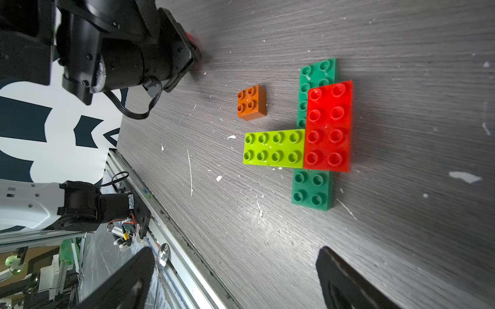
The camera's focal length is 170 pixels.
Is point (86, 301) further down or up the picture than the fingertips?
Down
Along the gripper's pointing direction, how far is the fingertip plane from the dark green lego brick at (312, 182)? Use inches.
2.7 inches
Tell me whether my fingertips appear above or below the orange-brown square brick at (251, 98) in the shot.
Below
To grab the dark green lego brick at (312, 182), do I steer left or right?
Right
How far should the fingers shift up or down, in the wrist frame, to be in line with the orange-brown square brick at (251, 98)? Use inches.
2.0 inches up
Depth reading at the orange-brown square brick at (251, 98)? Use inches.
8.4 inches
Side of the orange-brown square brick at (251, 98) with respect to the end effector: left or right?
Right
